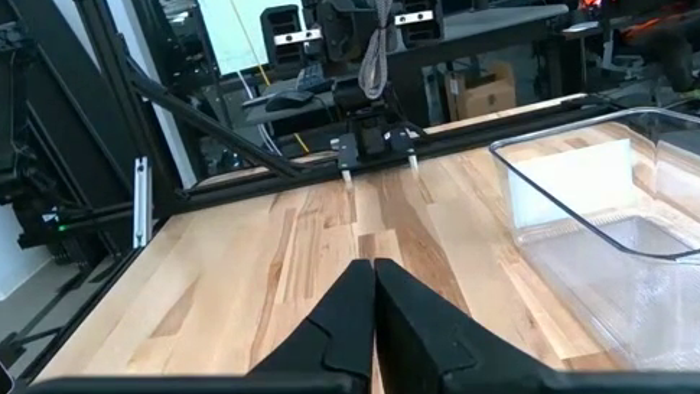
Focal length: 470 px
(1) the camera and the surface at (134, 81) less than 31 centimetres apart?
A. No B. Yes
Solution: A
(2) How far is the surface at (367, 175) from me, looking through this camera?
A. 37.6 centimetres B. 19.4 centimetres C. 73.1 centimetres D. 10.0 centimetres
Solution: C
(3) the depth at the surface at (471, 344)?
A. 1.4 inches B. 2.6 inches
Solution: B
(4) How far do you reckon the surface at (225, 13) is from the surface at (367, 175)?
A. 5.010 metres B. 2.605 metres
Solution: B
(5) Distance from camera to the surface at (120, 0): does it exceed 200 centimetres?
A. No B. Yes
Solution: B
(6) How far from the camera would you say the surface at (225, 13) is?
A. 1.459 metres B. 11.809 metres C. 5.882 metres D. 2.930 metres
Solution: D
